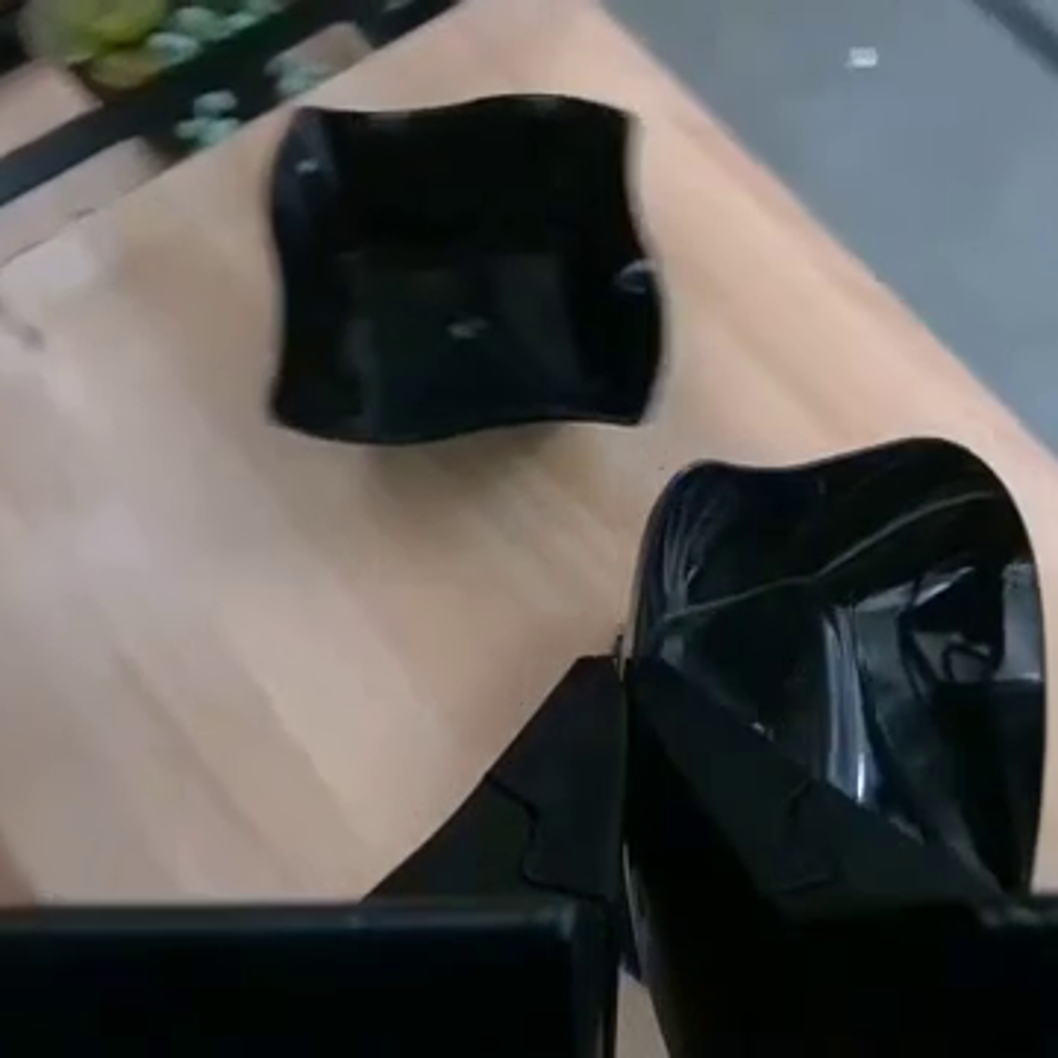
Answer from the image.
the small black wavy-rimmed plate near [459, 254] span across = 8.3cm
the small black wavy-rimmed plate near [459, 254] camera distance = 23.1cm
